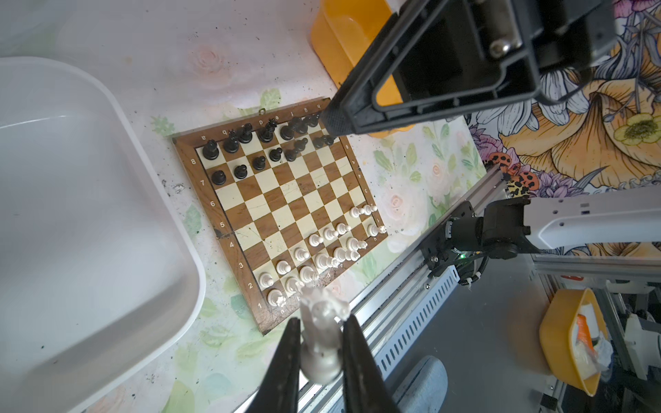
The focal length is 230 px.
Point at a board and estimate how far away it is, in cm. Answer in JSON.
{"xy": [267, 210], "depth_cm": 30.3}
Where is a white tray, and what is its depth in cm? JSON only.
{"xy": [102, 271], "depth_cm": 22.8}
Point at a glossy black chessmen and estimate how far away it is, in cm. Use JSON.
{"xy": [210, 151], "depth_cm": 27.3}
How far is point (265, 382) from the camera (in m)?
0.062
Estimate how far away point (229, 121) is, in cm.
31.5
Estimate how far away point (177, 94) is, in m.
0.290
